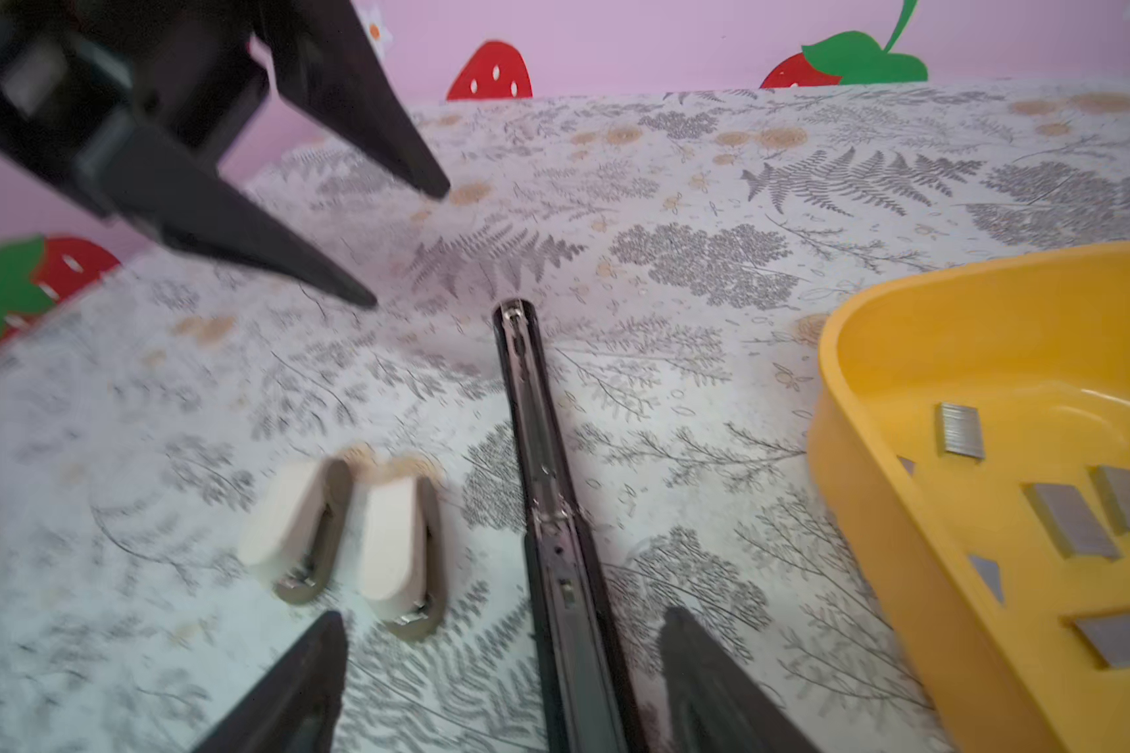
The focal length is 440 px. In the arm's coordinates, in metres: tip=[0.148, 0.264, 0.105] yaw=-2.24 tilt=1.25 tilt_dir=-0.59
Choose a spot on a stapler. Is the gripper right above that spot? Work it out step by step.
Stapler: at (540, 438)
Going straight down, the gripper lands at: (549, 713)
Offset right in the image ≈ 0.004 m
Offset up in the image ≈ 0.099 m
Image right, in the arm's axes = (cos(yaw), sin(yaw)) = (cos(-2.24), sin(-2.24)) = (-0.620, -0.784)
Image up, in the arm's axes = (-sin(yaw), cos(yaw)) = (0.784, -0.620)
Move = offset right * image right + offset up * image up = 0.004 * (-0.620, -0.784) + 0.099 * (0.784, -0.620) = (0.075, -0.065) m
New position = tip + move = (0.148, 0.264) + (0.075, -0.065) = (0.223, 0.199) m
Length of the move = sqrt(0.075^2 + (-0.065)^2) = 0.099 m
Lined up (within 0.02 m)? 0.099 >= 0.02, so no
